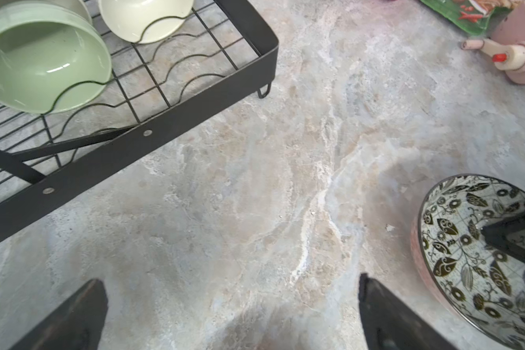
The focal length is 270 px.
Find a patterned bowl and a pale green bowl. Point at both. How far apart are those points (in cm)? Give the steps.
Patterned bowl: at (520, 306), depth ≈ 21.5 cm
Pale green bowl: at (40, 49), depth ≈ 28.8 cm
Difference in the image plane ≈ 49.4 cm
Depth difference = 28.8 − 21.5 = 7.3 cm
Straight-line distance = √(difference in the image plane² + depth difference²) = √(49.4² + 7.3²) = 49.9 cm
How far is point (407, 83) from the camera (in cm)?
32.6
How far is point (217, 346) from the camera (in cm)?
23.0
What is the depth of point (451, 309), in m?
0.200
